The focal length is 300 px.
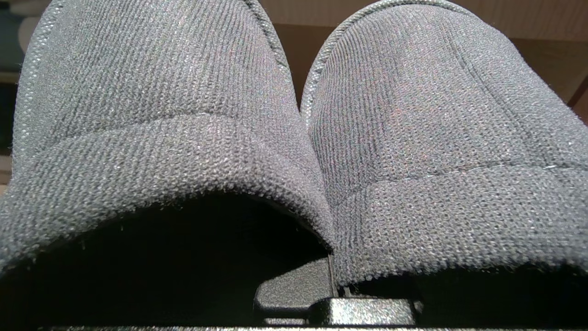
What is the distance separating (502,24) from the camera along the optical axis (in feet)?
2.00
